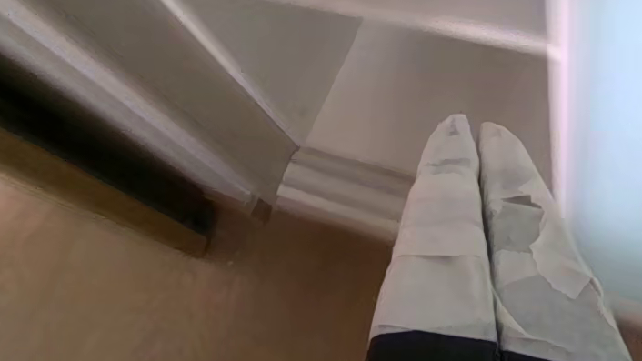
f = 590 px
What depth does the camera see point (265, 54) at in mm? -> 889 millimeters
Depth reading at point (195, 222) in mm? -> 1128 millimeters
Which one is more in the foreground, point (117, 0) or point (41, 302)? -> Point (117, 0)
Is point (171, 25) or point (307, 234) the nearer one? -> Point (171, 25)
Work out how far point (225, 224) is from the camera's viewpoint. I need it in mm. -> 1161 millimeters
